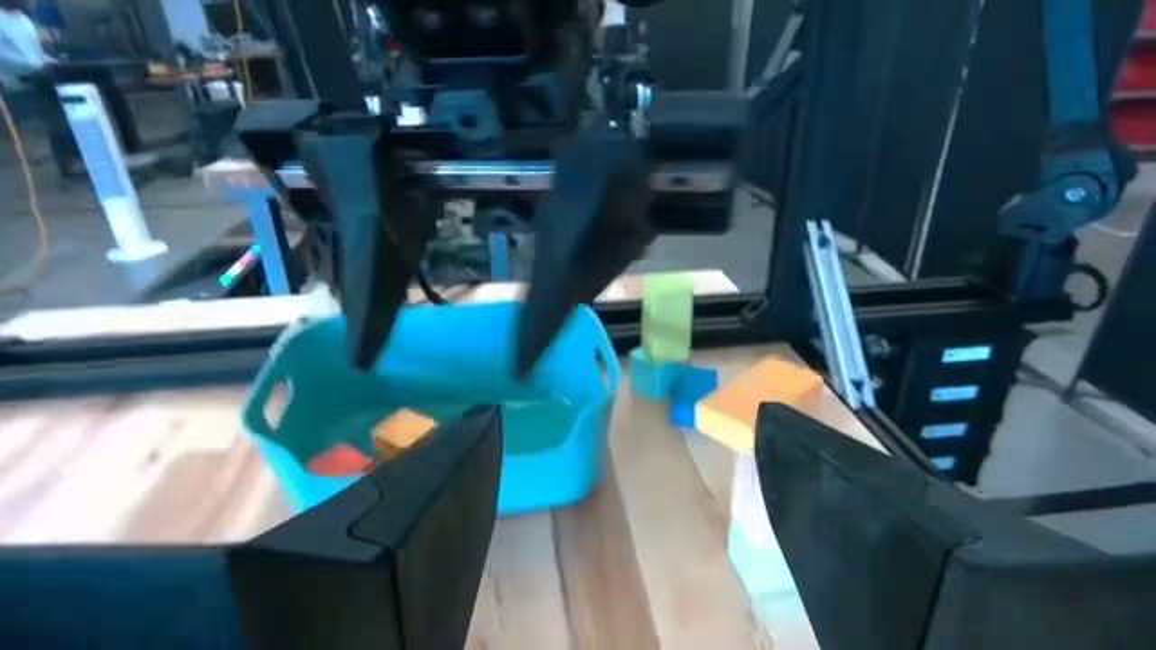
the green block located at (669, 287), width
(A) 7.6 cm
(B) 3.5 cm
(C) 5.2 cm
B
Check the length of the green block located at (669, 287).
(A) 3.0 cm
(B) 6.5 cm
B
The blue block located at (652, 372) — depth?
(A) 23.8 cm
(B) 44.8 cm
B
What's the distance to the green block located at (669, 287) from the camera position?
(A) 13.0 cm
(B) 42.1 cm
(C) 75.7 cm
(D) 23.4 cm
B
